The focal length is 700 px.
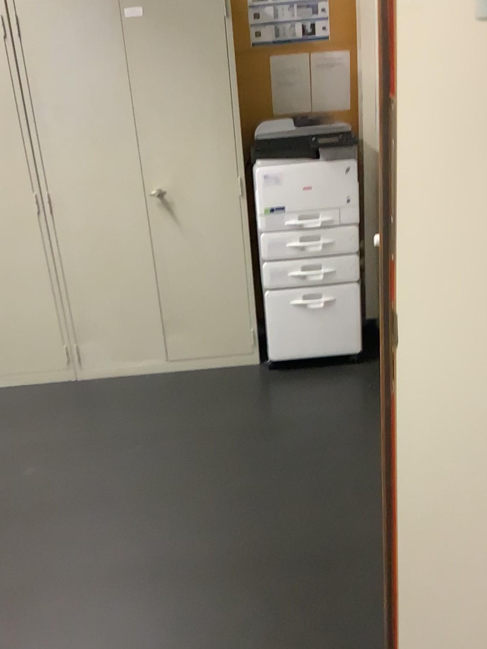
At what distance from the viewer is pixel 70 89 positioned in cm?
338

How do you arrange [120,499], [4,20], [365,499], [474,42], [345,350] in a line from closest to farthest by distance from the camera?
[474,42] < [365,499] < [120,499] < [4,20] < [345,350]

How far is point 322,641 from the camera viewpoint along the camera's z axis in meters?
1.84

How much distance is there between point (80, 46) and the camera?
3.32 m

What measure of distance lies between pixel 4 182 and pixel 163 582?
2.23m

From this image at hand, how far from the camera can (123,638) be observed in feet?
6.28

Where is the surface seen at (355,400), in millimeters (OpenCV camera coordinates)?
(526, 356, 3260)

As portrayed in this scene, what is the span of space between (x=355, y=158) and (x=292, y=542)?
2.30 metres

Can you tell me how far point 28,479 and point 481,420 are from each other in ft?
7.13

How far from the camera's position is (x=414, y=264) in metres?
1.03

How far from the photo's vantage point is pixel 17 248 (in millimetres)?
3606

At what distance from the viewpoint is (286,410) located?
3226 millimetres

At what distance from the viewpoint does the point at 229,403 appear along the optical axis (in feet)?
11.0

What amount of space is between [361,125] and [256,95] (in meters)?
0.60

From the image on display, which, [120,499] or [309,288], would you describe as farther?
[309,288]

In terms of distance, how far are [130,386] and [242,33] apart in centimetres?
195

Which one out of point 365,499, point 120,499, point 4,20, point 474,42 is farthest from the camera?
point 4,20

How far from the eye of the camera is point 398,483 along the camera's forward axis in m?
1.15

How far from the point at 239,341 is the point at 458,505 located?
2.68 m

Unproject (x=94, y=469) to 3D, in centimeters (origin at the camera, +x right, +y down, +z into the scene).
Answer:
(-61, 60, 285)

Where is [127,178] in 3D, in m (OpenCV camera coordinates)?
(-0.58, -0.72, 3.51)

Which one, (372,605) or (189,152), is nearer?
(372,605)

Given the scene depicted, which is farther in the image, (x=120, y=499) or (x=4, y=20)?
(x=4, y=20)
